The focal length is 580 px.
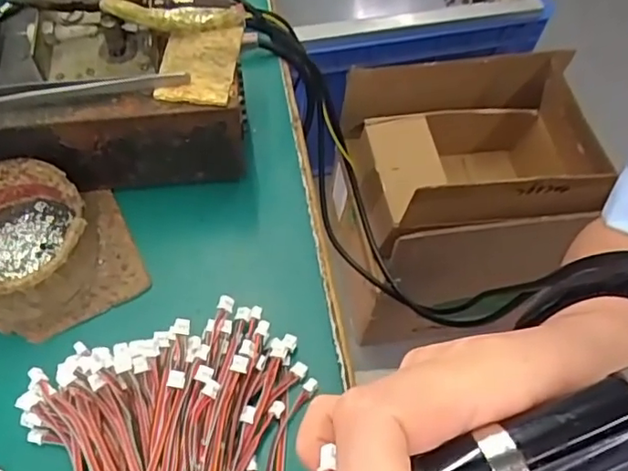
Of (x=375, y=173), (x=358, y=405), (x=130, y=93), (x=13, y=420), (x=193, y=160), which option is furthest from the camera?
(x=375, y=173)

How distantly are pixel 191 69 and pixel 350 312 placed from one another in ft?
2.792

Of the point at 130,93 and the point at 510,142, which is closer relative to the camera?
the point at 130,93

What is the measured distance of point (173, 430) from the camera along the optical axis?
27.6 centimetres

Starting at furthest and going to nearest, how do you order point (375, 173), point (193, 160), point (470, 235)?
point (375, 173)
point (470, 235)
point (193, 160)

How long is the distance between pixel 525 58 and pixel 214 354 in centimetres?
86.8

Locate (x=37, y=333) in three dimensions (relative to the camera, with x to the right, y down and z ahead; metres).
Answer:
(-0.155, 0.055, 0.314)

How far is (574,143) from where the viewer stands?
2.938 ft

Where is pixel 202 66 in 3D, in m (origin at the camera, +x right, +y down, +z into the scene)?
(-0.063, -0.095, 0.325)

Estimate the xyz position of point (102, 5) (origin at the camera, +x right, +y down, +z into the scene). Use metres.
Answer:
(-0.115, -0.125, 0.309)

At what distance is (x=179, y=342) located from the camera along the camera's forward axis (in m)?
0.292

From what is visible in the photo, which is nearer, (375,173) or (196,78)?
(196,78)

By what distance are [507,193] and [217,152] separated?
58.4 cm

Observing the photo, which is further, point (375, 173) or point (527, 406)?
point (375, 173)

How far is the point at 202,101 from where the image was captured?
315 millimetres

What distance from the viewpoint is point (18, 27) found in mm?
331

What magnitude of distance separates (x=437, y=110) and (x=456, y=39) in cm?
17.4

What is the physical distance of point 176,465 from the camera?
27.0 cm

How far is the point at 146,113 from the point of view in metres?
0.314

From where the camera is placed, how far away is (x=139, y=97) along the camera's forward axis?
1.040ft

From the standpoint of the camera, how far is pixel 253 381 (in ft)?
0.980

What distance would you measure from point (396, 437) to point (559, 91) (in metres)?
0.959

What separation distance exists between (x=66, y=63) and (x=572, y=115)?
2.696ft
